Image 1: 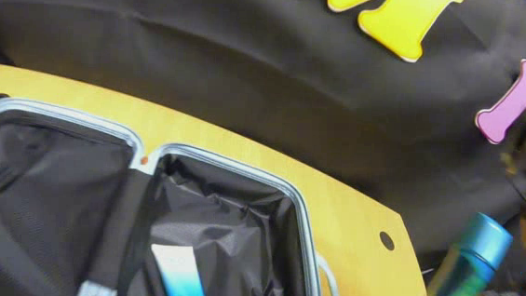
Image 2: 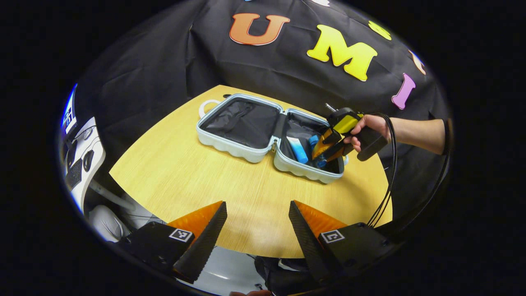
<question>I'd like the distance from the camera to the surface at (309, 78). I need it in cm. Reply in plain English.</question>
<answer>The depth is 56.0 centimeters.</answer>
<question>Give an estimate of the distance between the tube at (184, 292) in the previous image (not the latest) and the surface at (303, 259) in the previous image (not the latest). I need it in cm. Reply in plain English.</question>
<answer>They're about 15.3 centimeters apart.</answer>
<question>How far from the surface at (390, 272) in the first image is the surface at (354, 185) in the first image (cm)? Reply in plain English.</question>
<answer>Roughly 25.7 centimeters in a straight line.</answer>
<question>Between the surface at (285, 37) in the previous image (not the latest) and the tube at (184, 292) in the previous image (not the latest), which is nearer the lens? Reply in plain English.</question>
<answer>That's the tube at (184, 292) in the previous image (not the latest).</answer>
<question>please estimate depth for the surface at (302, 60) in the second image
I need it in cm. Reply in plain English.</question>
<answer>Maybe 49.5 centimeters.</answer>
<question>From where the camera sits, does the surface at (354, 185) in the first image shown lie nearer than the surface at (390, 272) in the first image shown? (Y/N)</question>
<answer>N.</answer>
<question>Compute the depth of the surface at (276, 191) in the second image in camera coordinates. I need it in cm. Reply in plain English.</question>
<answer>The depth is 32.7 centimeters.</answer>
